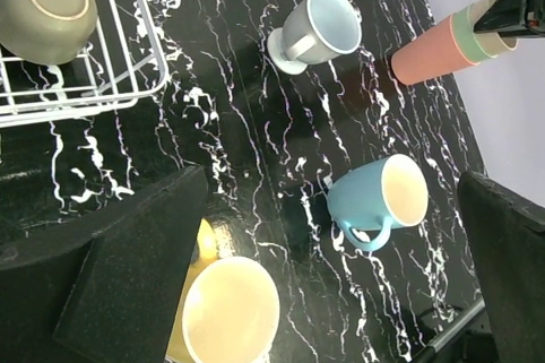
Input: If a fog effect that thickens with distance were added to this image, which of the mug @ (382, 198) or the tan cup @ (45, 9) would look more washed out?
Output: The mug
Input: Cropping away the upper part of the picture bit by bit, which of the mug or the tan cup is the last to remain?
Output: The mug
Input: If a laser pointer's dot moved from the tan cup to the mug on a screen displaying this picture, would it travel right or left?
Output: Right
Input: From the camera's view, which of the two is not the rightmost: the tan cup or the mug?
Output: The tan cup
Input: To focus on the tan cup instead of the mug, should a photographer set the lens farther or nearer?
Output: Nearer
